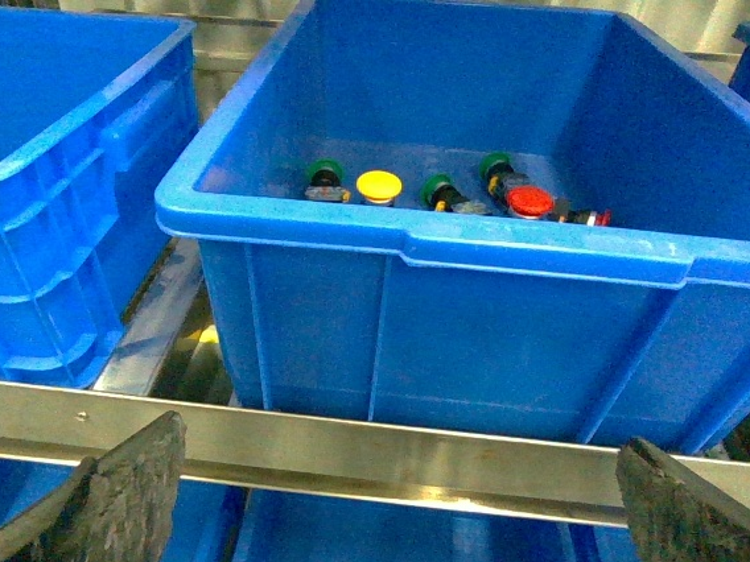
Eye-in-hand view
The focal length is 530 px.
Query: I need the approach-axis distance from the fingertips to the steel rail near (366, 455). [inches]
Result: approximately 6.2 inches
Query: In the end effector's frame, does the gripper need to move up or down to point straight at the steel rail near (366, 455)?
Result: down
